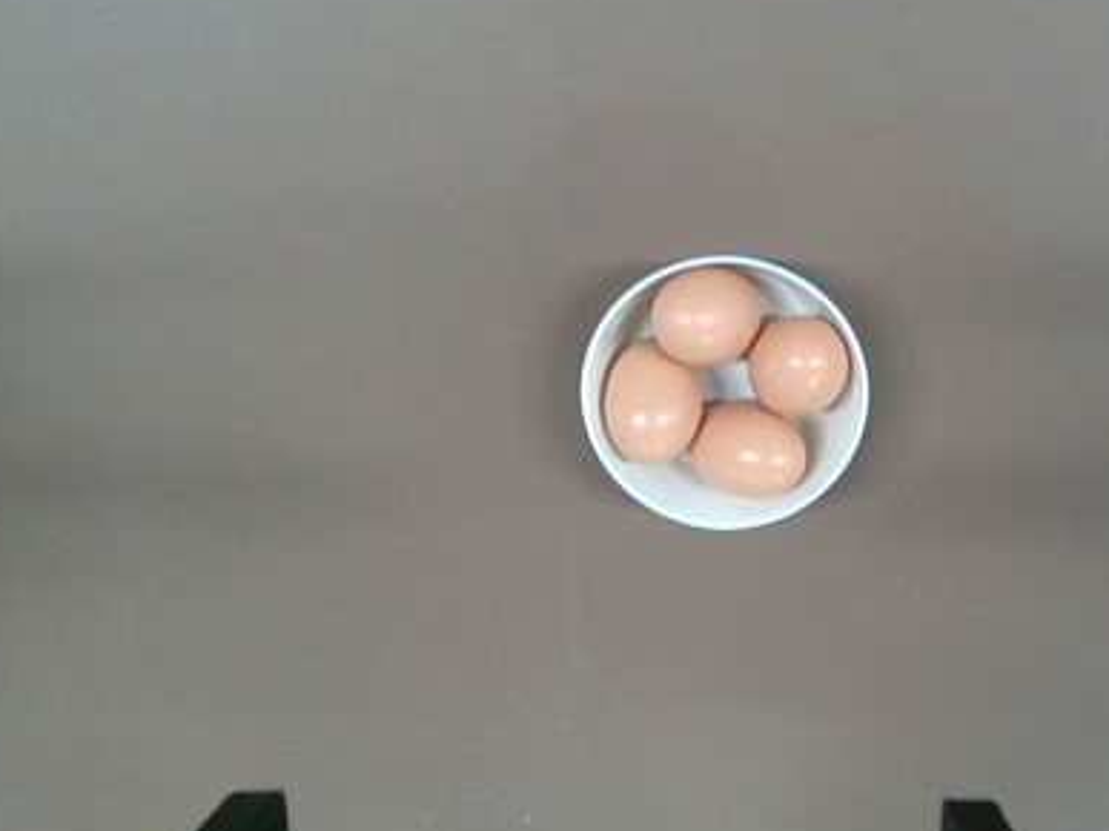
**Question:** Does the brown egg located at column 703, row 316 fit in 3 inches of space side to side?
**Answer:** yep

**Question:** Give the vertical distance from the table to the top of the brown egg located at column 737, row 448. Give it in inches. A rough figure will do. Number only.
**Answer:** 2

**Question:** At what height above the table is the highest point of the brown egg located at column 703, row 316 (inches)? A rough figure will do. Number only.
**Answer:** 2

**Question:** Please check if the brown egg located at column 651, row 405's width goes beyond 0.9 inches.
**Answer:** yep

